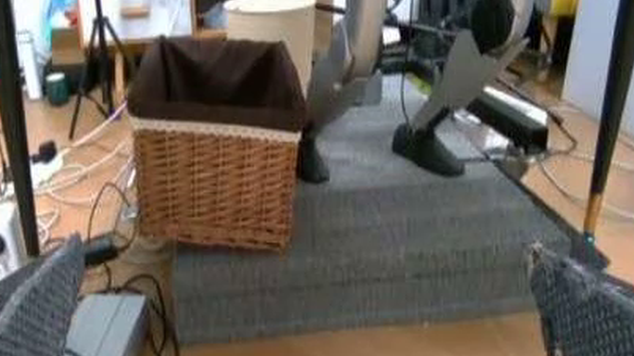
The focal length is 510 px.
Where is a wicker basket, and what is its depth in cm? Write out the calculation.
Position in the image: (216, 183)
Opposite edges: (137, 178), (293, 191)
Apparent size = √((293 - 137)² + (191 - 178)²) = 157 px
Real size ≈ 28.5 cm
Depth = focal length × real size / apparent size = 510 × 28.5 / 157 = 92.6 cm
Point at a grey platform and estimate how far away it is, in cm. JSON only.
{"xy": [399, 243], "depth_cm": 98.4}
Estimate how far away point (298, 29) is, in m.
1.294
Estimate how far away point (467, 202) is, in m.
1.092
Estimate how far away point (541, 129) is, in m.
1.286
